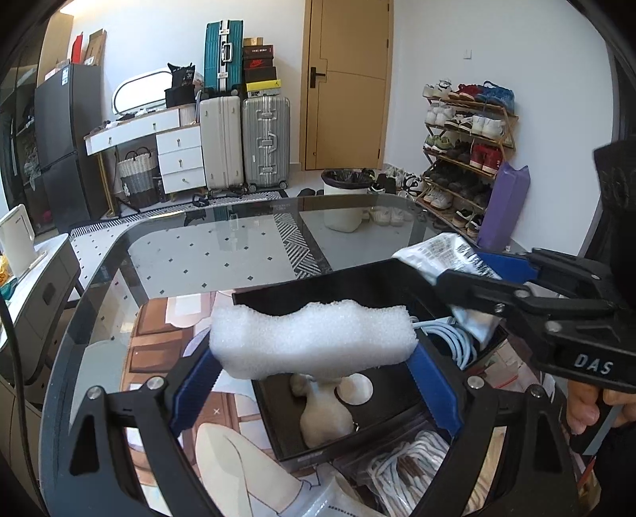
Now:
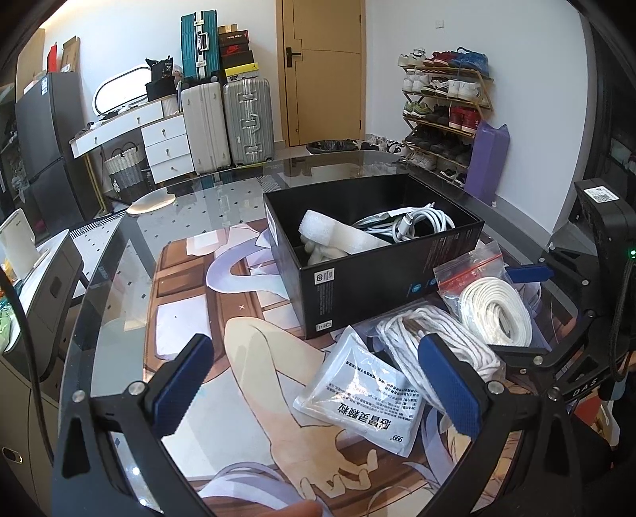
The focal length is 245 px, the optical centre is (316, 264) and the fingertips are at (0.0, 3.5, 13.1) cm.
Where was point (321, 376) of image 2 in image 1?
[298, 511]
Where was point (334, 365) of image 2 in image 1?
[314, 508]
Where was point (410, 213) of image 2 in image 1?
[423, 327]
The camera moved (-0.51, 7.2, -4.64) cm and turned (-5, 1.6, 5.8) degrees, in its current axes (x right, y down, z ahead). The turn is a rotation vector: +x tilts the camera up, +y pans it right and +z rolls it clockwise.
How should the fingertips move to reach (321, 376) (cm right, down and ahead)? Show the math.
Match in image 1: (298, 511)
Lens distortion: too large to triangulate
Estimated depth: about 15.4 cm
Right of the camera: about 0.3 cm
Down from the camera: about 7.6 cm
Offset = (right, down, depth) - fingertips = (0.3, 7.6, 15.4) - (0.0, 3.5, 13.1) = (0.3, 4.1, 2.3) cm
Between the fingers? no
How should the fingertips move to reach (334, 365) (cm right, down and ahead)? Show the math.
Match in image 1: (314, 508)
Lens distortion: too large to triangulate
Estimated depth: about 15.5 cm
Right of the camera: about 1.2 cm
Down from the camera: about 6.8 cm
Offset = (right, down, depth) - fingertips = (1.2, 6.8, 15.5) - (0.0, 3.5, 13.1) = (1.2, 3.3, 2.4) cm
Between the fingers? no
